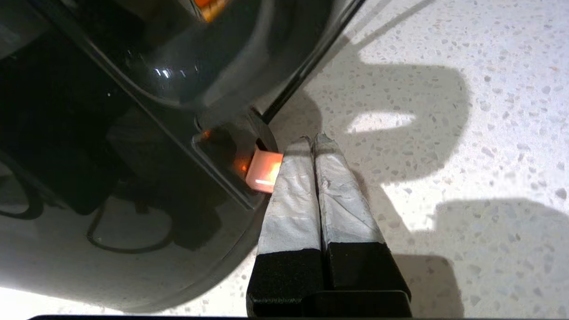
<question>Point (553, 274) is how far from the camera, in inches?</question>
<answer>Roughly 4.9 inches.</answer>
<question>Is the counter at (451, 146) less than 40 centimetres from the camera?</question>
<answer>Yes.</answer>
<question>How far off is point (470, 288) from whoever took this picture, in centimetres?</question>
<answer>Roughly 12.9 centimetres.</answer>
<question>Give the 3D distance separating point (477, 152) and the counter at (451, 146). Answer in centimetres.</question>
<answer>Roughly 1.3 centimetres.</answer>
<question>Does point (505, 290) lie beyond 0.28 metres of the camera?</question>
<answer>No.</answer>
